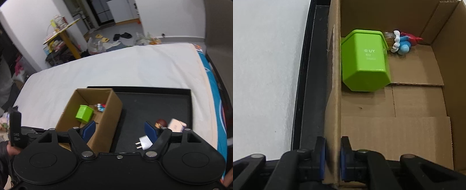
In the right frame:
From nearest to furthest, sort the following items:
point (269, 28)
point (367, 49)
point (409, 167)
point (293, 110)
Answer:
point (409, 167)
point (367, 49)
point (293, 110)
point (269, 28)

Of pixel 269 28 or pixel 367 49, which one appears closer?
pixel 367 49

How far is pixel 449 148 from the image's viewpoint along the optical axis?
23.0 centimetres

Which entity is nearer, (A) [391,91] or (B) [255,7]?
(A) [391,91]

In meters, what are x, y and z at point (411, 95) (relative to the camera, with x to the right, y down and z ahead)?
(0.078, 0.000, 0.258)

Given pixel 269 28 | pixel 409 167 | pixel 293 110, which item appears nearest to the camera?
pixel 409 167

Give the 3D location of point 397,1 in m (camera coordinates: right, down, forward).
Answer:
(0.056, -0.106, 0.223)

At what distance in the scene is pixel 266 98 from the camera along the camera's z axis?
248mm

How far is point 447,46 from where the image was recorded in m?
0.25

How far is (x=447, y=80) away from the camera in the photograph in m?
0.25

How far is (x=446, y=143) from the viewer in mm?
232

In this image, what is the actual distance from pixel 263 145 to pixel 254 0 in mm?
248

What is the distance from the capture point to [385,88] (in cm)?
25.7

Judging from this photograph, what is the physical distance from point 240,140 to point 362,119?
5.76 inches

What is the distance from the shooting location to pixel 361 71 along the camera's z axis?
201 millimetres

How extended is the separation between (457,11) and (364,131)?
181 millimetres

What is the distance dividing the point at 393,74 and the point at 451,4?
11.6 cm

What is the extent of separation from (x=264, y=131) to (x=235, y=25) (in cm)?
18.2

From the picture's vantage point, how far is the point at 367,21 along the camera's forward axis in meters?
0.25

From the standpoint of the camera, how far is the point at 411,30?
26.4 centimetres

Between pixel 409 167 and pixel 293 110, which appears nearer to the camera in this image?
pixel 409 167

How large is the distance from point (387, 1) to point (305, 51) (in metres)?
0.12

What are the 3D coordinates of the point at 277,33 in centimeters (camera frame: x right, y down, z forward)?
(-10.6, -9.1, 29.0)
